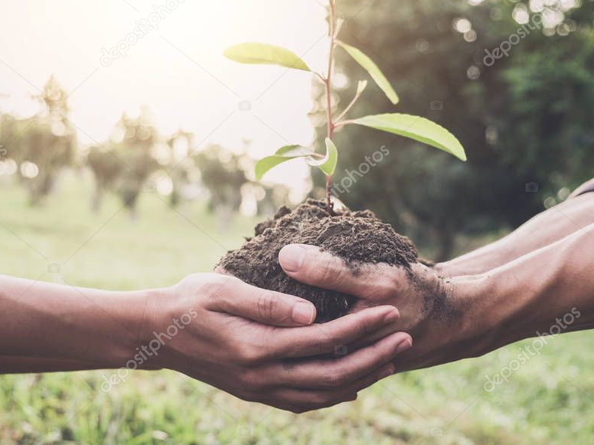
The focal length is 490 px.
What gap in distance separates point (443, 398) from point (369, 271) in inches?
174

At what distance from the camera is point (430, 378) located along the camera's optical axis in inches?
238

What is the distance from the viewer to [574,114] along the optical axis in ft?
42.6

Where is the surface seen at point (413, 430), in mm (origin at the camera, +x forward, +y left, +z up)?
(3740, -887, -1587)

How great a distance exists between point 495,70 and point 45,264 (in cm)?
1345

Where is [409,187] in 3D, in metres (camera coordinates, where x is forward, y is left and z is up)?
(15.08, -3.44, 1.07)

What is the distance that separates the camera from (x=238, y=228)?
34962 mm

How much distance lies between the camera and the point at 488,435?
395 cm

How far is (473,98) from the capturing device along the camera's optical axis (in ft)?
48.5

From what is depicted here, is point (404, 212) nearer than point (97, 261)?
No

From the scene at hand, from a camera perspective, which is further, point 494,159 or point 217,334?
point 494,159

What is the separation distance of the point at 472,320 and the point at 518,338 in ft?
0.66

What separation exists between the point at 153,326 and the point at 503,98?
1511cm

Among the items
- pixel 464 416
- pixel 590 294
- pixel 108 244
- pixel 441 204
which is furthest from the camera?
pixel 108 244

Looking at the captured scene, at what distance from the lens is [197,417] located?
336 centimetres

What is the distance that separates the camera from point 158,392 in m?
3.76

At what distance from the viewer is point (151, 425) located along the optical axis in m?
3.09

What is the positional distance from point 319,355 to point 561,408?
213 inches

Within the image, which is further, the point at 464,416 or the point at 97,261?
the point at 97,261

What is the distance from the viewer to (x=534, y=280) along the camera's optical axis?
1357 millimetres

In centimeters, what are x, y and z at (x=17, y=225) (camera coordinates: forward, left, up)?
(1847, 1042, -11)

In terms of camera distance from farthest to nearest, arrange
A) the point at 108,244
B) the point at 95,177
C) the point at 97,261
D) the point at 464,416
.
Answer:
the point at 95,177, the point at 108,244, the point at 97,261, the point at 464,416

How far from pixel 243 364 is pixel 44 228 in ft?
65.7
